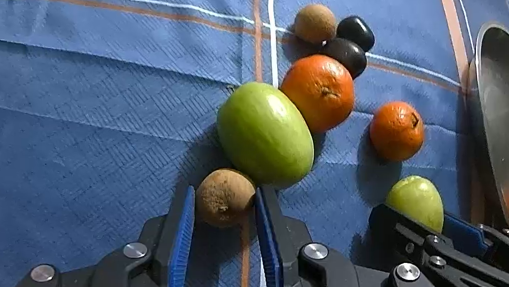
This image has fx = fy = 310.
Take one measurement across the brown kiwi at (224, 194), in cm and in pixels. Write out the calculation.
True size ≈ 2.5 cm
Endpoints: (216, 226), (231, 169)
Apparent size = √((231 − 216)² + (226 − 169)²) = 59 px
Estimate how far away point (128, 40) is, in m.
0.16
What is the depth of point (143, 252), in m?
0.08
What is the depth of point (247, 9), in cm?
18.1
